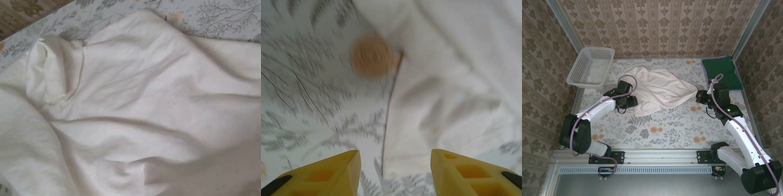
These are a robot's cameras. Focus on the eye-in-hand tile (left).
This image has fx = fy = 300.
- In terms of depth, which comes first from the camera: the spot at (61, 93) or the spot at (155, 172)? Answer in JSON.
- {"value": "spot at (155, 172)"}
- Let me know how far beyond the spot at (177, 129) the spot at (21, 139) sits along the viewing direction. Measure in cm. Answer in JSON.
- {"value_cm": 12.8}
- the depth at the spot at (62, 40) (cm)? Answer in JSON.
- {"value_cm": 53.5}
- Checking: how far is the spot at (49, 172) from my camera right now (cm)? Answer in JSON.
- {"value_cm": 40.5}
- Need depth of the spot at (145, 146) from the camera. Measure in cm. Answer in JSON.
- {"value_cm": 36.0}
